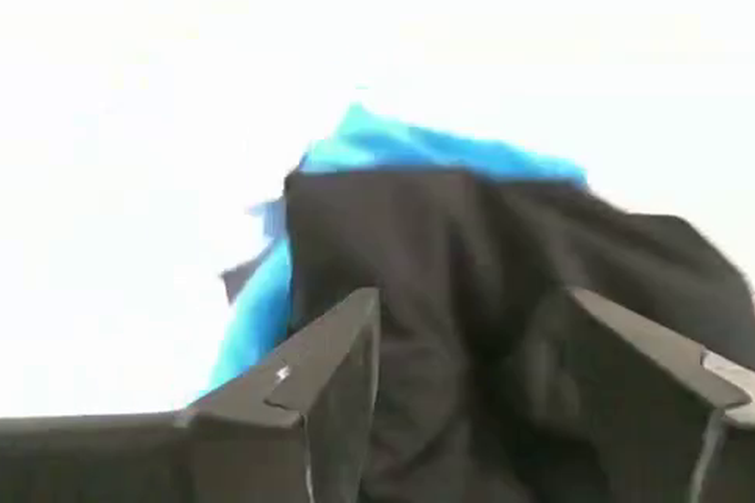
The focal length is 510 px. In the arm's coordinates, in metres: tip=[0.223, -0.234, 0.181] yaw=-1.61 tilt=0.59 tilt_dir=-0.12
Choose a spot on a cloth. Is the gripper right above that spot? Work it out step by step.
Cloth: at (467, 243)
Spot straight below the gripper: (453, 322)
Offset right in the picture ≈ 0.004 m
Offset up in the picture ≈ 0.026 m
Picture right, in the arm's axes = (cos(yaw), sin(yaw)) = (cos(-1.61), sin(-1.61)) = (-0.039, -0.999)
Picture up, in the arm's axes = (-sin(yaw), cos(yaw)) = (0.999, -0.039)
Move = offset right × picture right + offset up × picture up = 0.004 × (-0.039, -0.999) + 0.026 × (0.999, -0.039) = (0.026, -0.005) m
Target = tip + move = (0.223, -0.234) + (0.026, -0.005) = (0.249, -0.239) m
Distance to move = √(0.026² + (-0.005)²) = 0.026 m
Lined up (within 0.02 m)? 0.026 ≥ 0.02, so no
